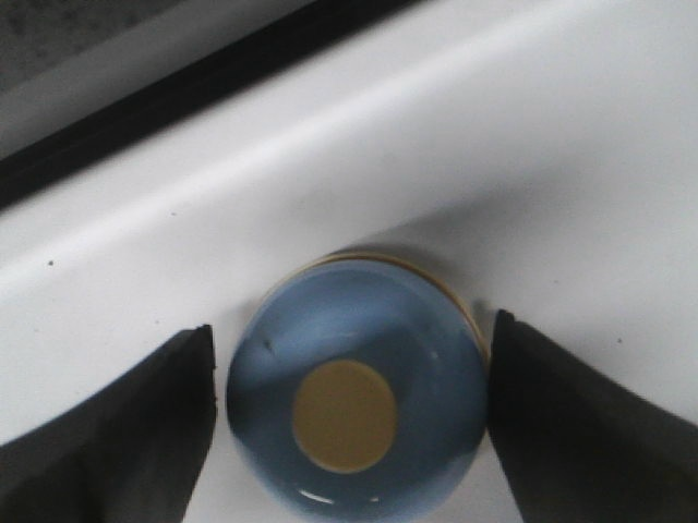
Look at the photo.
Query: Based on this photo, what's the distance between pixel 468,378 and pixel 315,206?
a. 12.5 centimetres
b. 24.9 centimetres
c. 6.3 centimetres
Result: c
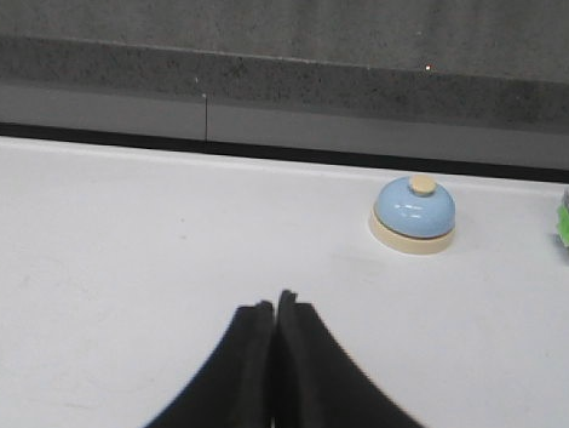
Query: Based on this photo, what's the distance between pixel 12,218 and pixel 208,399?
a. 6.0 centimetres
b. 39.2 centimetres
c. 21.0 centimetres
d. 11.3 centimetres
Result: b
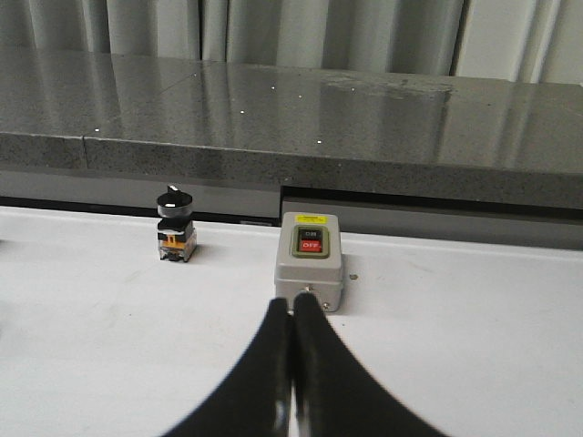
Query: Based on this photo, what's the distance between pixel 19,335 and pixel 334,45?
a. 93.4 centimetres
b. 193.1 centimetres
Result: a
